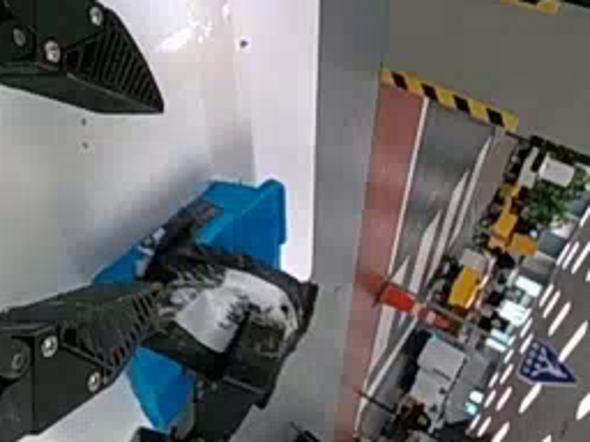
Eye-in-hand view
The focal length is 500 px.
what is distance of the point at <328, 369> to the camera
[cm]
454.4 cm
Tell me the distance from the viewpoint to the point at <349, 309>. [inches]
167.8 in
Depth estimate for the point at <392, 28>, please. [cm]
251.3 cm
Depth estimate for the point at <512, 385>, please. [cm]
694.6 cm
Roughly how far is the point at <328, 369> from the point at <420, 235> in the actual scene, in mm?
1797 mm
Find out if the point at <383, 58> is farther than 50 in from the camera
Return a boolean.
true
